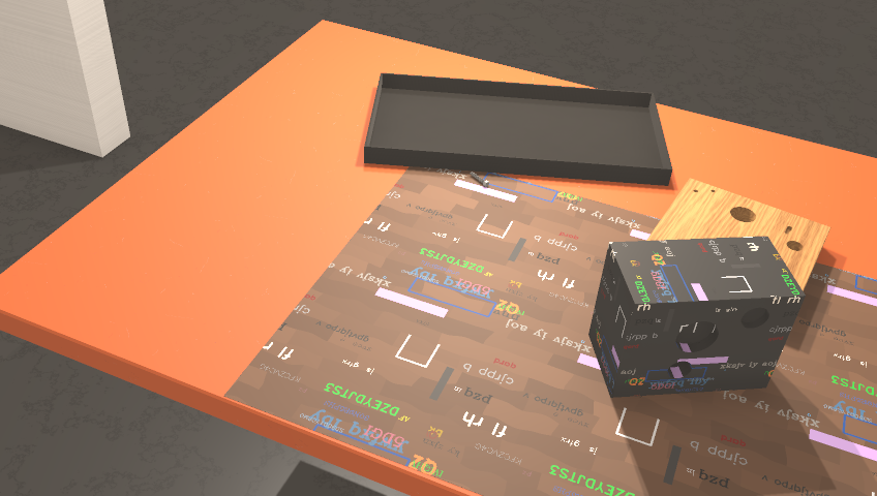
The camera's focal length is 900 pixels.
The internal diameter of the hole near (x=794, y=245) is 1.6 centimetres.
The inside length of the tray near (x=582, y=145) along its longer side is 34.2 centimetres.
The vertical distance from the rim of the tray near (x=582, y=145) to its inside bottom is 2.1 centimetres.
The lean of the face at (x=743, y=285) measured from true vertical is 90 deg.
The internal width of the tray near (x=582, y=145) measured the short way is 16.6 centimetres.
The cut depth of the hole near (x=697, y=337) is 1.0 centimetres.
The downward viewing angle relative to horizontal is 40 deg.
